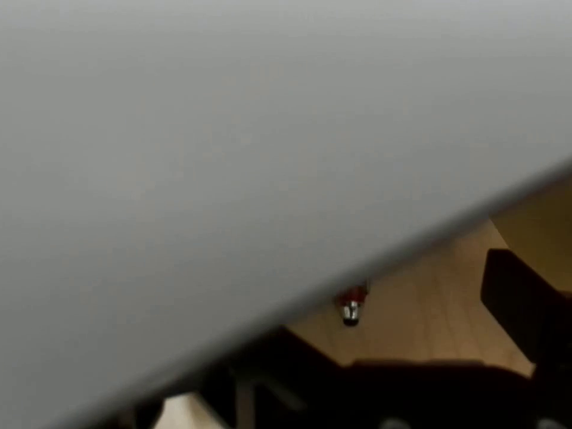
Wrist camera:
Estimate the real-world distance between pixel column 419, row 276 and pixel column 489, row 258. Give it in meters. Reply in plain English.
It comes to 0.032 m.
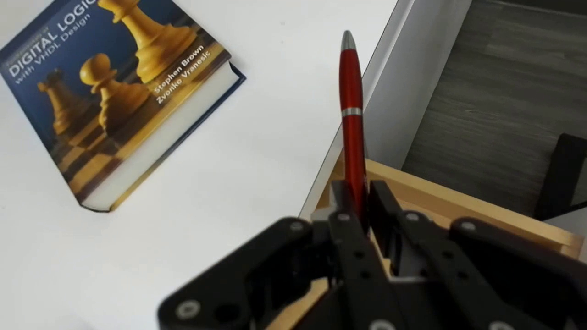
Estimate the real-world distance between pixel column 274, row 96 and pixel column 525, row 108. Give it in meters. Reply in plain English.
It comes to 1.052 m.
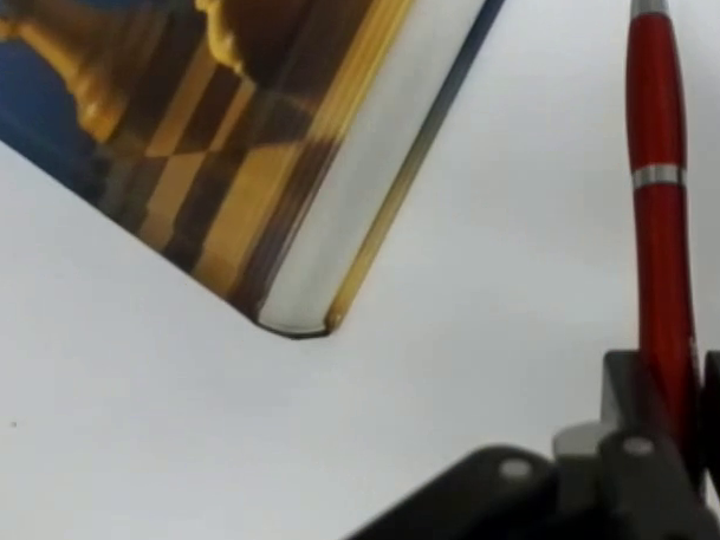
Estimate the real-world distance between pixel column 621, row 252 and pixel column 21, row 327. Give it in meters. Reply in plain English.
It comes to 0.239 m.
